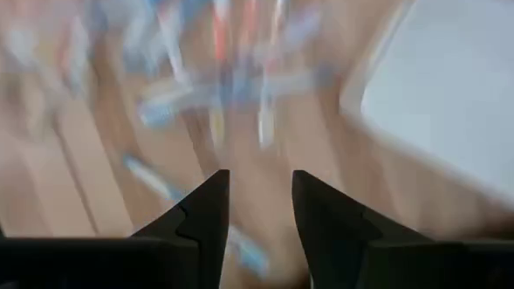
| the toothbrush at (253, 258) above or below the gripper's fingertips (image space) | below |
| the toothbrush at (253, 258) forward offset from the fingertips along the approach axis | 5 inches |
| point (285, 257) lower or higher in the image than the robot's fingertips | lower |
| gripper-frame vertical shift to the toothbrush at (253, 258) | 7 inches down |
